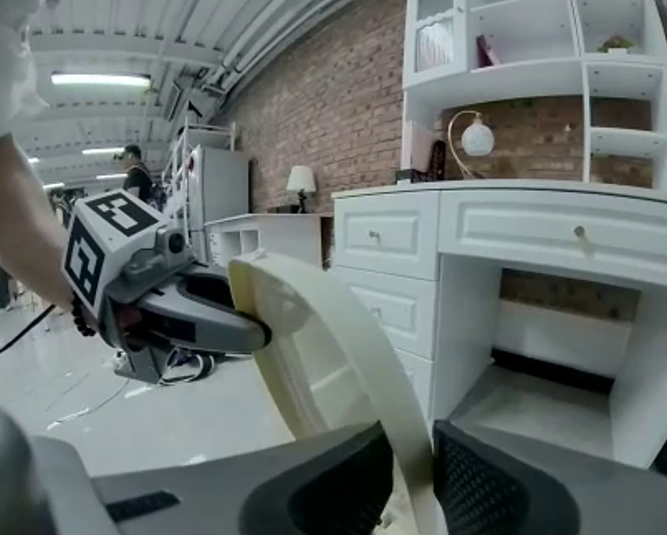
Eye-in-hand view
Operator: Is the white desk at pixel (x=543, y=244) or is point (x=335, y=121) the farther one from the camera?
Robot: point (x=335, y=121)
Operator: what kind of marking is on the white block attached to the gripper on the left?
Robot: black and white square tag patterns
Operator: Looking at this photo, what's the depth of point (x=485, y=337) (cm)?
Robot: 89.6 centimeters
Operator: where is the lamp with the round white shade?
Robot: it's on top of the white desk, under the shelves.
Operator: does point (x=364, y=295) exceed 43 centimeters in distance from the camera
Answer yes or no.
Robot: yes
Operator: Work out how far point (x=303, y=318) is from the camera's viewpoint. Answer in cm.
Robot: 15.1 centimeters
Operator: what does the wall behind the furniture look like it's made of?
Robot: it looks like it's made of brick.
